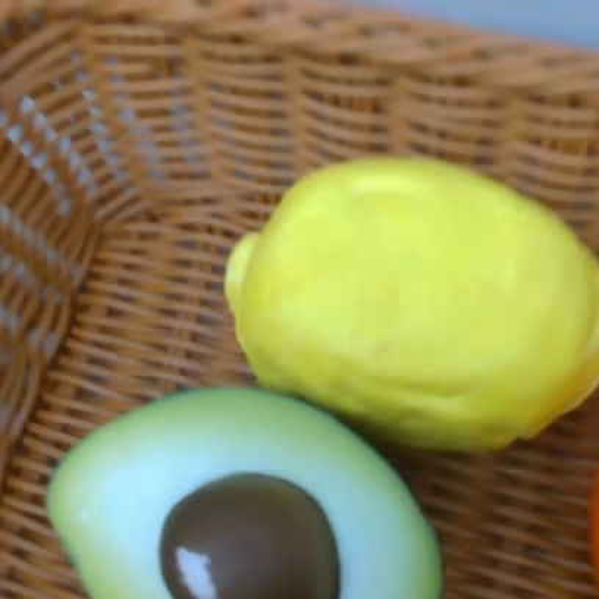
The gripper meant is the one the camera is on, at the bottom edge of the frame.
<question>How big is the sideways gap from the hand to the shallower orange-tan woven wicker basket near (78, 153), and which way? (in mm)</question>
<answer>62 mm left or so.</answer>
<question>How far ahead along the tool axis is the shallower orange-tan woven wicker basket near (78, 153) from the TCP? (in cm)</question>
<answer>Estimated 13.3 cm.</answer>
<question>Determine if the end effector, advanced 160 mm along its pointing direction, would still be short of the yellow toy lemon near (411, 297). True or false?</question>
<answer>false</answer>
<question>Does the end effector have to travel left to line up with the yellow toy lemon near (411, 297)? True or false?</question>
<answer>false</answer>
